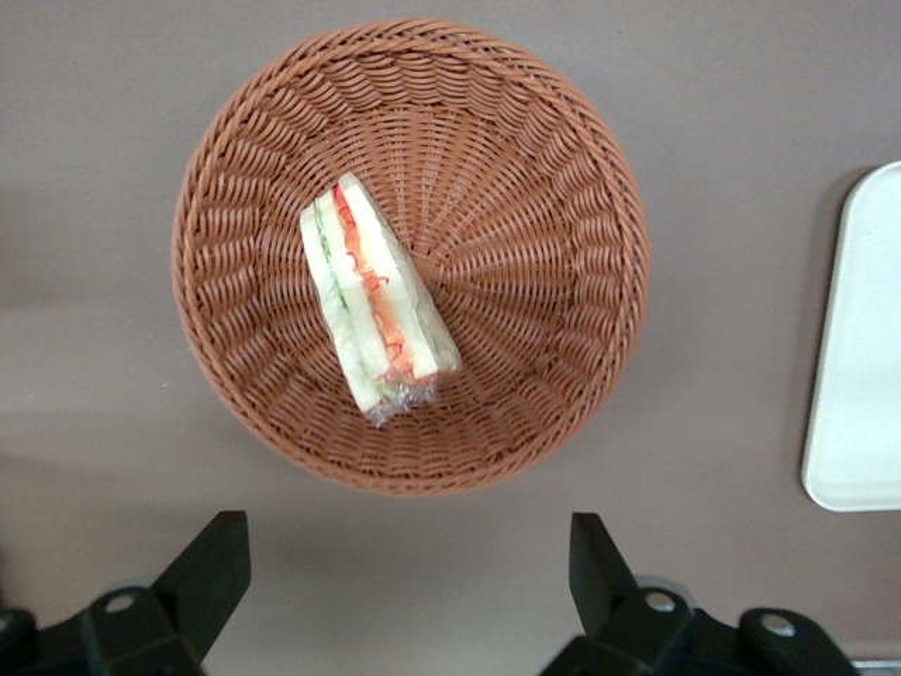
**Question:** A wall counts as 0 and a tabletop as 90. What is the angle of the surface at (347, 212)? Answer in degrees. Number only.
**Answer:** 47

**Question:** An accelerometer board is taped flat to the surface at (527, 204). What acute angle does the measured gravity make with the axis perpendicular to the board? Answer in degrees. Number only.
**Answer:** 10

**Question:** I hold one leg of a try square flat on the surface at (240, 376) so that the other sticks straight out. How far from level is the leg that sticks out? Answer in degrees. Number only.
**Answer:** 29

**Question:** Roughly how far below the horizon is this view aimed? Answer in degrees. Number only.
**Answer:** 75

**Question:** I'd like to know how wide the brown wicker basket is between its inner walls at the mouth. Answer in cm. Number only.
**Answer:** 27.3

